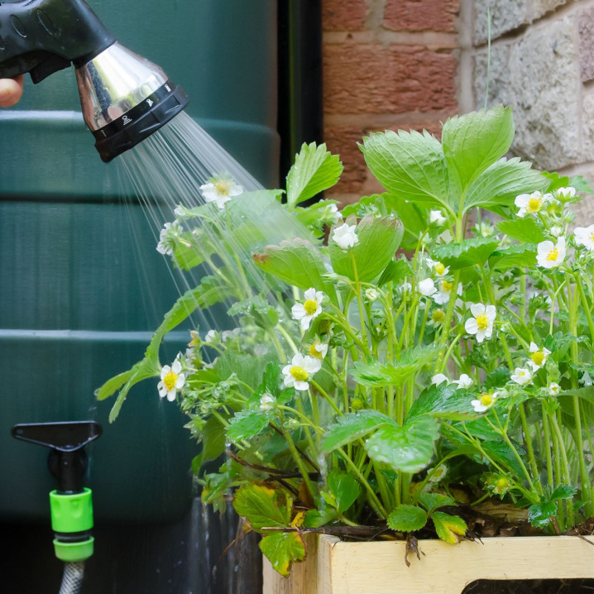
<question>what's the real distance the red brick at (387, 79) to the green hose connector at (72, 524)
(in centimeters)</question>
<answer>57.6</answer>
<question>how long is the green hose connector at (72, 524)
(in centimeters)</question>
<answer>5.0</answer>
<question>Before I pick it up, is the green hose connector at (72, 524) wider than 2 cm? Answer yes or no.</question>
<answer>yes</answer>
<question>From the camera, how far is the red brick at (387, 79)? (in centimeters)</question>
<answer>130.6</answer>
